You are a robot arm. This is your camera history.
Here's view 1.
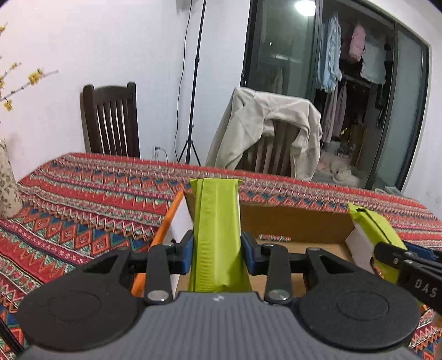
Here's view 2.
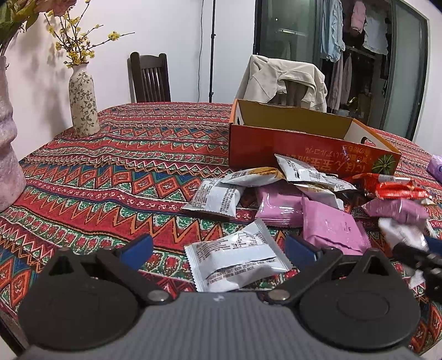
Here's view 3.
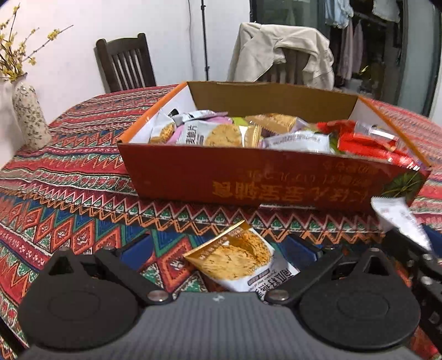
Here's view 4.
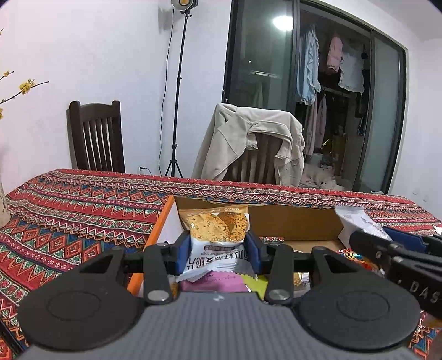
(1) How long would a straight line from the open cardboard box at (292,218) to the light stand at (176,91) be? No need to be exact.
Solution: 155 cm
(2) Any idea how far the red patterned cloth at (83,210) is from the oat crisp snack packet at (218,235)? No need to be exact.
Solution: 35 cm
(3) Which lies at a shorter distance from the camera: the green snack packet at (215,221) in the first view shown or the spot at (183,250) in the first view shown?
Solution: the spot at (183,250) in the first view shown
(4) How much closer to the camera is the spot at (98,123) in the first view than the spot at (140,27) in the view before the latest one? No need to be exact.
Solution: 14 cm
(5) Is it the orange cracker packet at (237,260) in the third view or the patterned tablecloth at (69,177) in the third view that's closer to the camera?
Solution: the orange cracker packet
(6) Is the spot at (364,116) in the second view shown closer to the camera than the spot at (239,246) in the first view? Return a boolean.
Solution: false
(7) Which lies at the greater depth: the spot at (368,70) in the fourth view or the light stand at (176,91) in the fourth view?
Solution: the spot at (368,70) in the fourth view
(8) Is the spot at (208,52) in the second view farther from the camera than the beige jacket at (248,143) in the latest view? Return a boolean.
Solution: true
